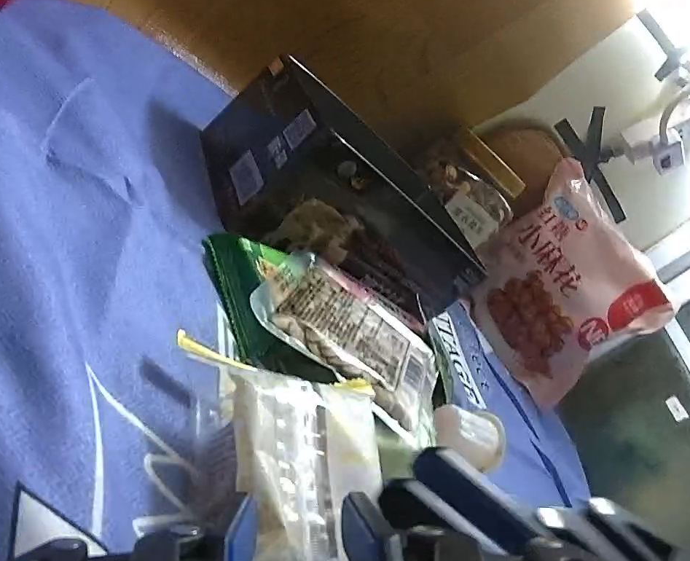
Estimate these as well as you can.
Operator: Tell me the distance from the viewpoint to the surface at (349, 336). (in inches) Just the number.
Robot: 10.0
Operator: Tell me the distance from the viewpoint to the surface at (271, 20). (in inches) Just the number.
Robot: 16.7
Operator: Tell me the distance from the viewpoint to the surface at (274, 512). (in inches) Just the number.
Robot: 5.0
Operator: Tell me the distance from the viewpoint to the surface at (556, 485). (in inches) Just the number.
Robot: 20.8
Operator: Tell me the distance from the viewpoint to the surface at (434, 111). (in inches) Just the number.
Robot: 20.5
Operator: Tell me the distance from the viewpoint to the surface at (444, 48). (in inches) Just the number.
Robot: 18.4
